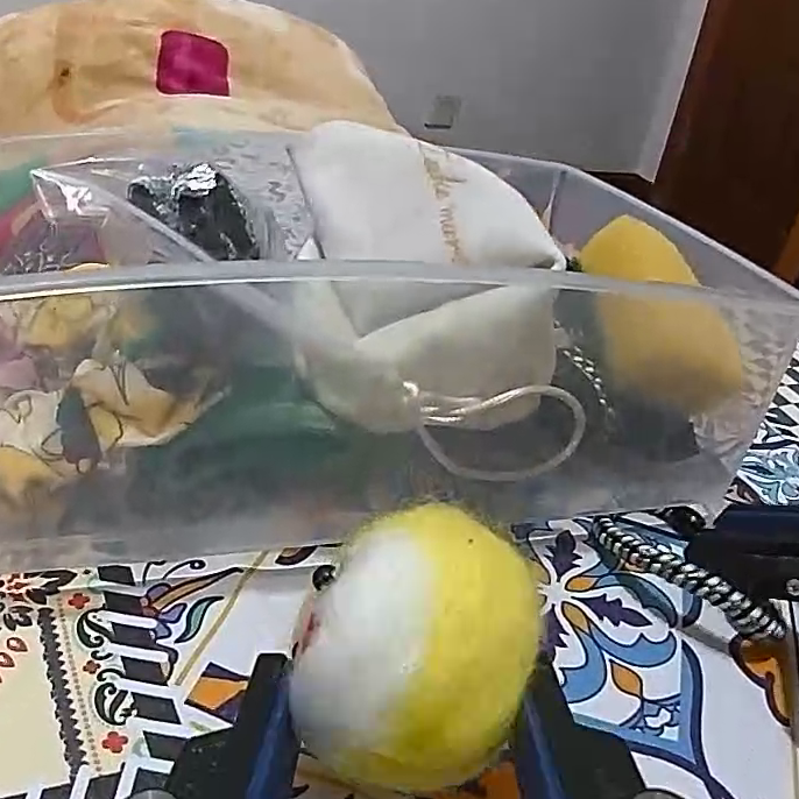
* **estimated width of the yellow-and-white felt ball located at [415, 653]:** 0.037 m
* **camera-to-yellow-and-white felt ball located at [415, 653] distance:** 0.100 m
